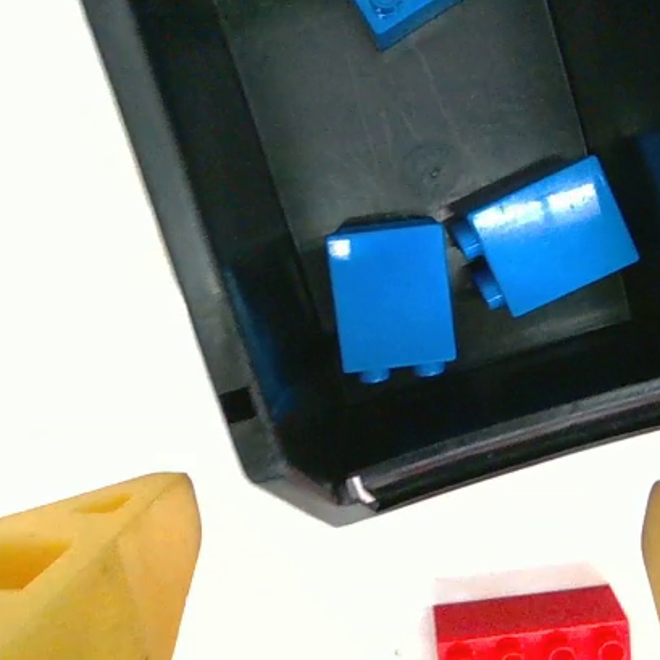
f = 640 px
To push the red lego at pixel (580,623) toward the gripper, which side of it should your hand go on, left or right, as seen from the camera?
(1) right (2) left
1
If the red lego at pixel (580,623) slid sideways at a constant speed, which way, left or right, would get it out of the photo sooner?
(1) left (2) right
2
